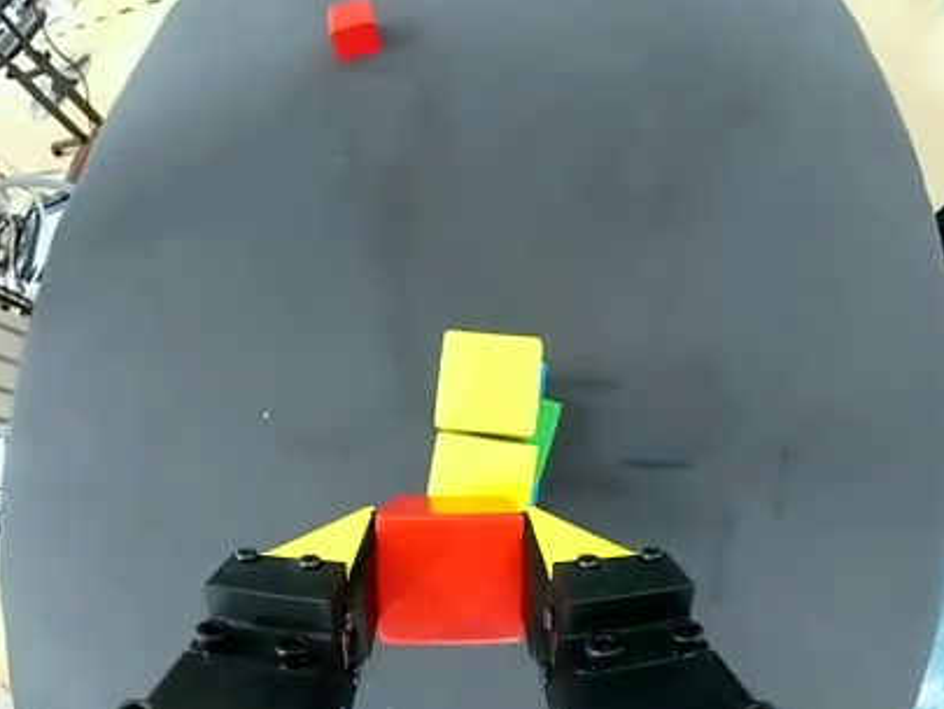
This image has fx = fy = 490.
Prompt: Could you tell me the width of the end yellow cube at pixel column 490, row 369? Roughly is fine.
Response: About 3 cm, judging by the image.

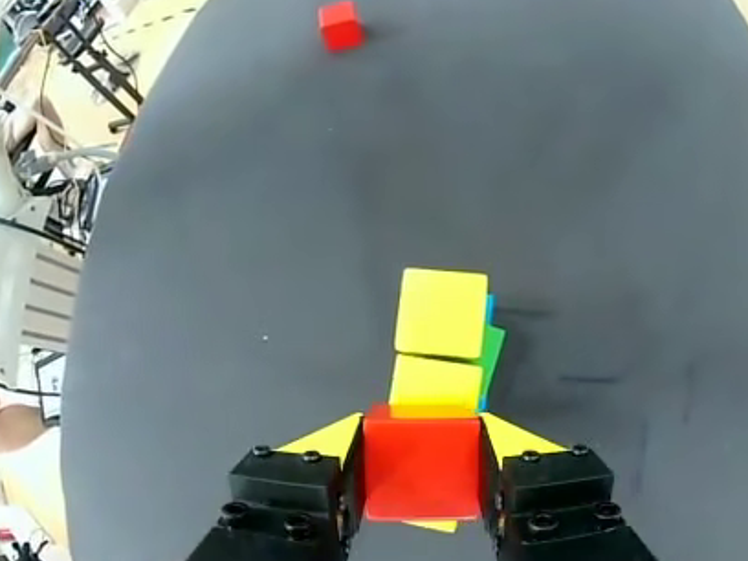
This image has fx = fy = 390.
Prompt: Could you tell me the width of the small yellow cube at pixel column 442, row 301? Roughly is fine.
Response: About 3 cm, judging by the image.

